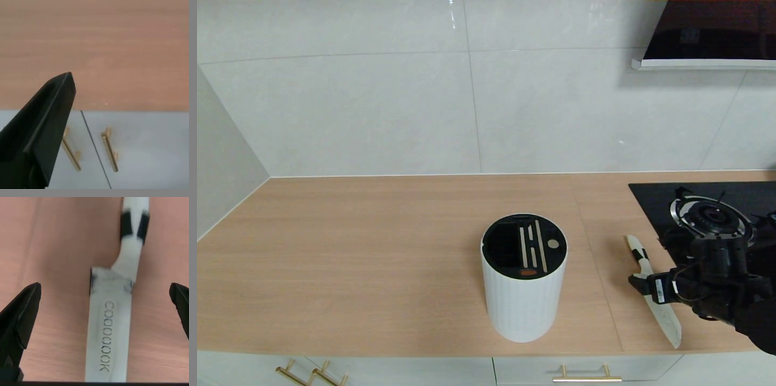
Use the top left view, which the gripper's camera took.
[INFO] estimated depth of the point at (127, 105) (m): 0.42
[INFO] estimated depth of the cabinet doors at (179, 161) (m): 0.58
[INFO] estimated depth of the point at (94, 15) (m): 0.59
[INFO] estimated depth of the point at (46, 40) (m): 0.56
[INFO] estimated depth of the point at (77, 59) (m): 0.50
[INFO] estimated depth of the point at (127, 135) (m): 0.50
